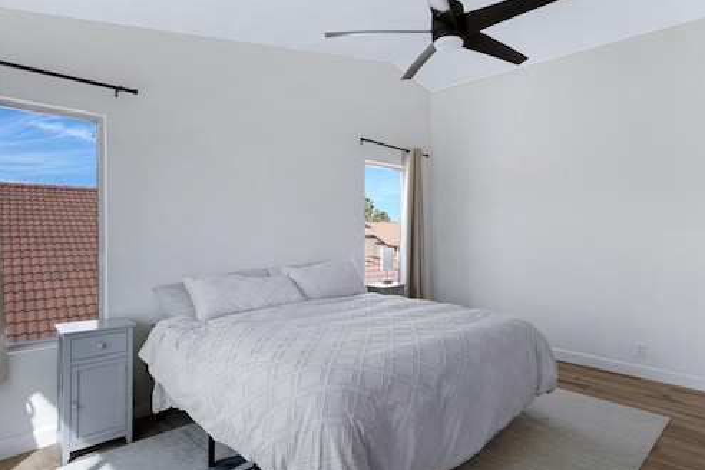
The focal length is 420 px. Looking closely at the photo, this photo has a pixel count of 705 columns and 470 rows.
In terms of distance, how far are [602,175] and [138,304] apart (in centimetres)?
405

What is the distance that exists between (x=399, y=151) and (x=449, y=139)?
0.68m

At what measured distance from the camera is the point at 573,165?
158 inches

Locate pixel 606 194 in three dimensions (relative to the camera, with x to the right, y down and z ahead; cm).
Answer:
(239, -38, 378)

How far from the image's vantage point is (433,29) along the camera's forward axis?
231 cm

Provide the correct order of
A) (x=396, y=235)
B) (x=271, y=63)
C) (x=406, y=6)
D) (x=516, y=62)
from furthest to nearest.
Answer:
(x=396, y=235) → (x=271, y=63) → (x=406, y=6) → (x=516, y=62)

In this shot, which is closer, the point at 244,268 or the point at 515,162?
the point at 244,268

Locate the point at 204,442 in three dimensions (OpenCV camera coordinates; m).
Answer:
(-0.89, 1.26, 2.68)

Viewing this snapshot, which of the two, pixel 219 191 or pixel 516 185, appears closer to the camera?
pixel 219 191

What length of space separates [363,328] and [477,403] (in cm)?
74

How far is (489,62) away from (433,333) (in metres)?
3.37

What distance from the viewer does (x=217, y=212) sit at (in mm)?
3532

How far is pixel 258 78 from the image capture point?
3.78 m

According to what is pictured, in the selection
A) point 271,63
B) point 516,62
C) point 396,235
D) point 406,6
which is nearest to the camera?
point 516,62

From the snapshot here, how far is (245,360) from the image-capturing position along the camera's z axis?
2.11 metres

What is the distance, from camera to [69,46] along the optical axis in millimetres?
2872

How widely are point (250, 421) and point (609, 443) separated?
7.09 ft

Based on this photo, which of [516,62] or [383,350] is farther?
[516,62]

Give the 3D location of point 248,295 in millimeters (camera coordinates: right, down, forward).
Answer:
(-734, 437, 3129)

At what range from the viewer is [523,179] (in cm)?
440

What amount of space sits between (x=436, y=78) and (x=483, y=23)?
2895 millimetres

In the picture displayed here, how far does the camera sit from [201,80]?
3.46 metres

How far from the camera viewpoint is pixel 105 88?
301 cm
